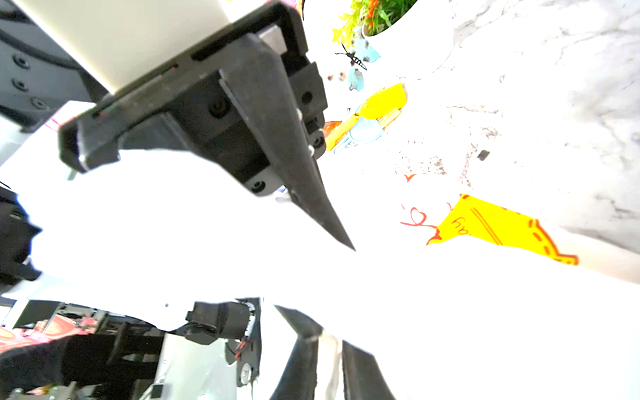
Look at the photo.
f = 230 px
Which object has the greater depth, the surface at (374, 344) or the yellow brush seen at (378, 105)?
The yellow brush seen at (378, 105)
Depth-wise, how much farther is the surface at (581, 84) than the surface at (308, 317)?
About 0.157m
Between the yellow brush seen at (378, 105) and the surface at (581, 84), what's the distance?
About 0.265m
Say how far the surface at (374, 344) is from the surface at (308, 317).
About 0.023m
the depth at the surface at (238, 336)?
About 0.463m
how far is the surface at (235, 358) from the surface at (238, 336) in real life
About 0.049m
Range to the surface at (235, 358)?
About 0.472m
